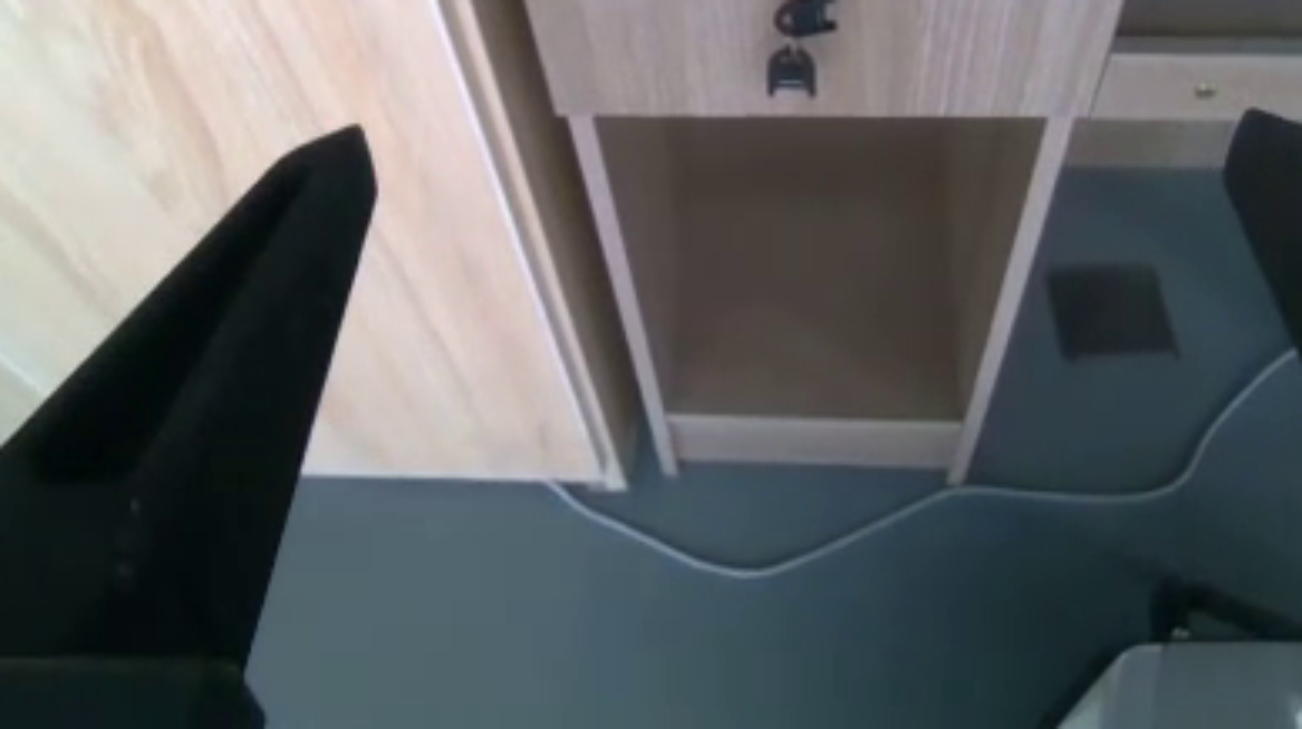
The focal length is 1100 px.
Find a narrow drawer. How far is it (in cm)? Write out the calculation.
Position in the image: (948, 45)
Edges: (540, 45), (1106, 45)
Size in pixels = 1106 - 540 = 566 px
Physical size ≈ 29.5 cm
Distance = focal length * physical size / size in pixels = 1100 * 29.5 / 566 = 57.3 cm
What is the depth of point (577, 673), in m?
0.965
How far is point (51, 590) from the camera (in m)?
0.073
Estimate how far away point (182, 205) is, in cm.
65.7
